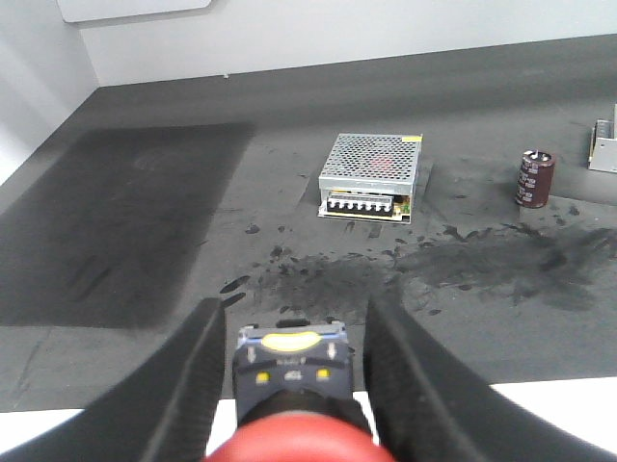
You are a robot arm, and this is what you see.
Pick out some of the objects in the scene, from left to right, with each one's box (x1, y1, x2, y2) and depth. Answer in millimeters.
silver metal power supply: [318, 134, 422, 223], 499 mm
dark red capacitor: [515, 150, 556, 208], 464 mm
silver metal power supply: [588, 105, 617, 172], 520 mm

